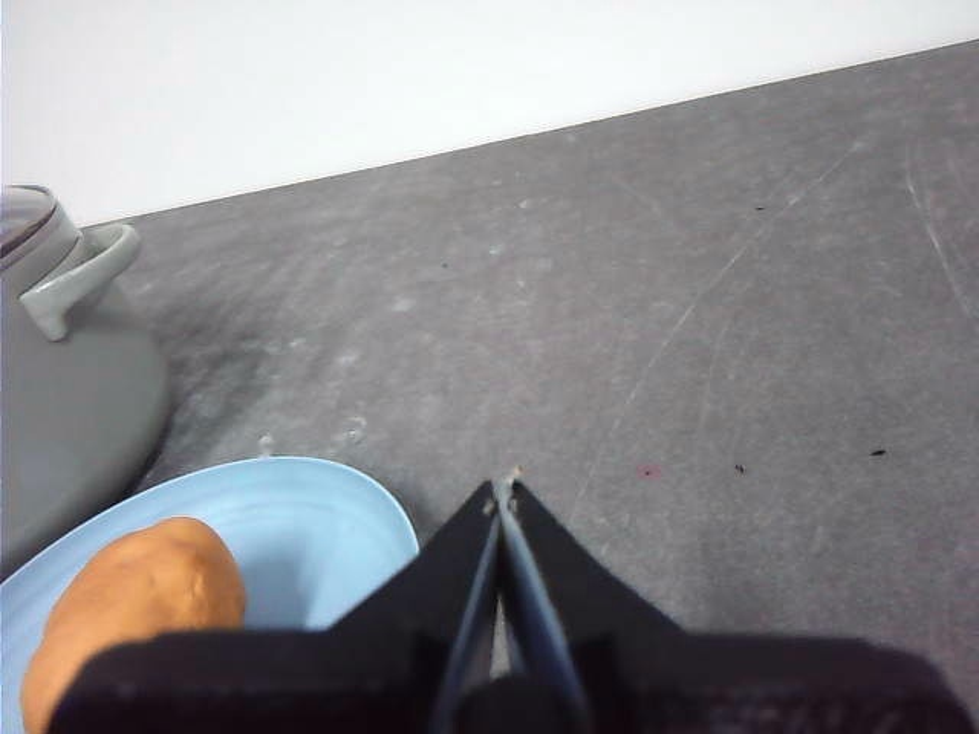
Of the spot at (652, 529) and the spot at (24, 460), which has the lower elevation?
the spot at (652, 529)
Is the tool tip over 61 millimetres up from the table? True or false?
true
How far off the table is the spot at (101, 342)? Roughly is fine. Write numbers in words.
eighty-three millimetres
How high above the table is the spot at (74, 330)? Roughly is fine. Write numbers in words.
ninety-six millimetres
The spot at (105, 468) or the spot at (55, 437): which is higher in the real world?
the spot at (55, 437)
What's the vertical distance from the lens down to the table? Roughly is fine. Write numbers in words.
two hundred fourteen millimetres
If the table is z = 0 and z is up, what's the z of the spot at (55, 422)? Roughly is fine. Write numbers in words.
sixty-nine millimetres
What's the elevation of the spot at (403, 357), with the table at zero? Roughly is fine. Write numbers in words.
zero millimetres
